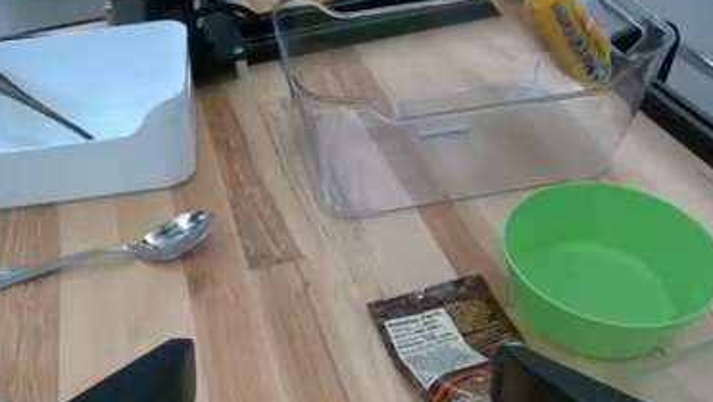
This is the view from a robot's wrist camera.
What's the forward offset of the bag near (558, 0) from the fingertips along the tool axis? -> 333 millimeters
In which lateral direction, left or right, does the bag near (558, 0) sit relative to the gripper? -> right
